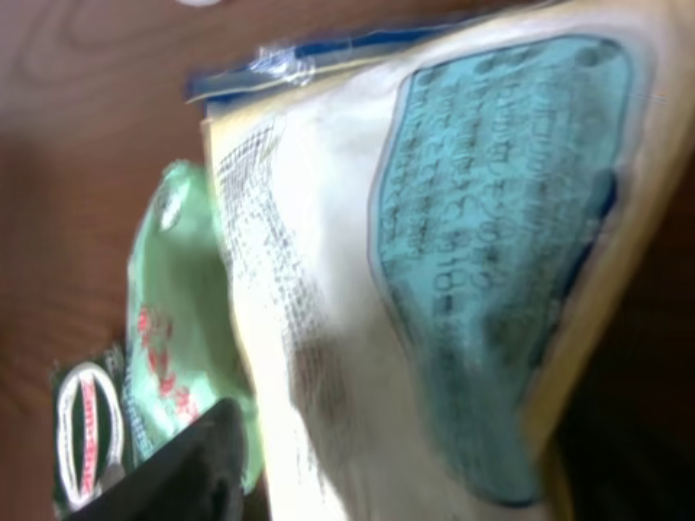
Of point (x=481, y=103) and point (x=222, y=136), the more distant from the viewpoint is point (x=222, y=136).
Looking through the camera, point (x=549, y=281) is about 3.3 in away.
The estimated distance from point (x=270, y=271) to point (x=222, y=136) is 1.7 in.
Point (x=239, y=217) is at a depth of 4.9 in.
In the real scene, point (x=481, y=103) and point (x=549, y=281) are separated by 1.5 in, point to point.
